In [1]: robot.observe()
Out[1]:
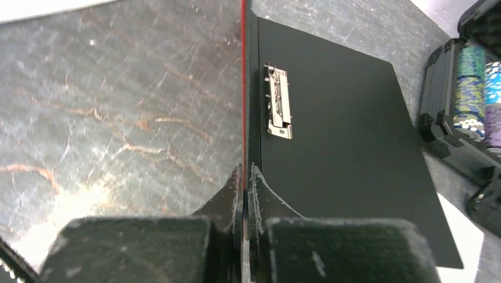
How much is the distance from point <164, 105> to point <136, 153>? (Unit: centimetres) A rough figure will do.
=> That's roughly 6cm.
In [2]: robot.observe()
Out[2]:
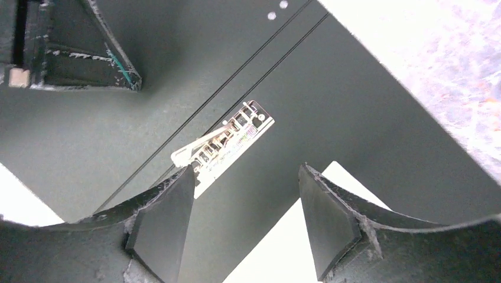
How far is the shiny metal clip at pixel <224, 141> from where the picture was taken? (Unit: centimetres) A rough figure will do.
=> 23cm or so.
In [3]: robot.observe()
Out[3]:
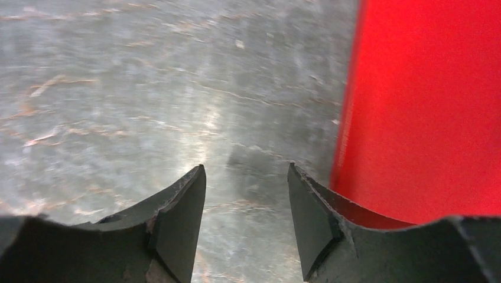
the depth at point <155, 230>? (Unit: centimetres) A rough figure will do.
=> Approximately 7cm.
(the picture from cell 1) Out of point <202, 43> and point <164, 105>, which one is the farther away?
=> Point <202, 43> is deeper.
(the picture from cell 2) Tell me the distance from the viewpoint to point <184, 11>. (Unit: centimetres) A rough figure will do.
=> 23cm from the camera.
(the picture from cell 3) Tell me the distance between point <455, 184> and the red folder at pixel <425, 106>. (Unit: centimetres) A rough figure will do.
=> Straight line: 5cm.
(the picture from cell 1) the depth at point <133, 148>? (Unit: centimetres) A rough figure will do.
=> Its depth is about 24cm.
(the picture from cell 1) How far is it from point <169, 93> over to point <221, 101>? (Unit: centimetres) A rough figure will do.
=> That's roughly 6cm.
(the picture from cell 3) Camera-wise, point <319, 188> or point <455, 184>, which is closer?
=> Point <319, 188> is nearer.
